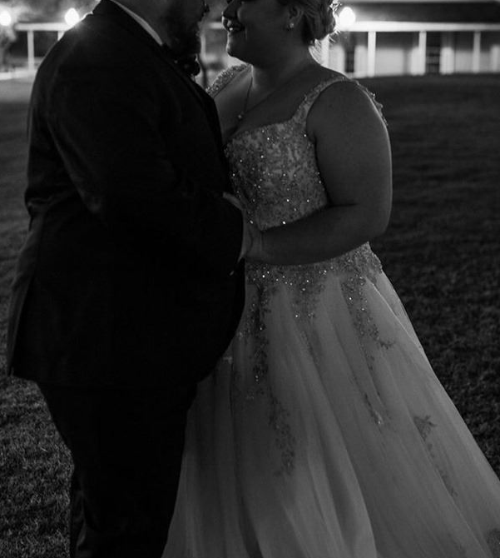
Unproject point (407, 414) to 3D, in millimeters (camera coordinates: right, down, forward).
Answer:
(532, 458, 3106)

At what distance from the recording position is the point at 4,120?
25.5 m

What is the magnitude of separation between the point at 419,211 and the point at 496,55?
32968 millimetres

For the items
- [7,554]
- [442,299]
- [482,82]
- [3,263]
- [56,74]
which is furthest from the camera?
[482,82]

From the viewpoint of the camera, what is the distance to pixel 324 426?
9.70 feet

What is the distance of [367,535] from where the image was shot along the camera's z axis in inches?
115

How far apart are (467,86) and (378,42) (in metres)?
15.3

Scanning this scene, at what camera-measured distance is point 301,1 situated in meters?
2.86

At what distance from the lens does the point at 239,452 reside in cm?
299

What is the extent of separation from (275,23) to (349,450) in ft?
4.55

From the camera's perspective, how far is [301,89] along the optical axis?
2.91m

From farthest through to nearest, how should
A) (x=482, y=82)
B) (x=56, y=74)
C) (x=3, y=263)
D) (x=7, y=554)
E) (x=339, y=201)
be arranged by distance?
(x=482, y=82) → (x=3, y=263) → (x=7, y=554) → (x=339, y=201) → (x=56, y=74)

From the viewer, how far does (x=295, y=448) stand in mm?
2939

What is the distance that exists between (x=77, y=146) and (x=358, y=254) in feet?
4.45

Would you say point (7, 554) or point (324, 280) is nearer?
point (324, 280)

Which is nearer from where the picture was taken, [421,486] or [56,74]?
[56,74]

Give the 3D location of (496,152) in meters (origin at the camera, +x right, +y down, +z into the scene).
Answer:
(4.45, -2.27, 16.70)

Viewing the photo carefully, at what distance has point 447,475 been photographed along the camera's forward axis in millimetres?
3199

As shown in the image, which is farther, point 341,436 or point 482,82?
point 482,82

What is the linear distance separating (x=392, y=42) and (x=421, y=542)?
41.9m

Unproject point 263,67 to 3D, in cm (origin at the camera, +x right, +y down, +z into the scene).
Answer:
(4, -70, 304)

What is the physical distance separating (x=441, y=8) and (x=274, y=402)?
42.2 meters

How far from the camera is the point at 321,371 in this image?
302 cm
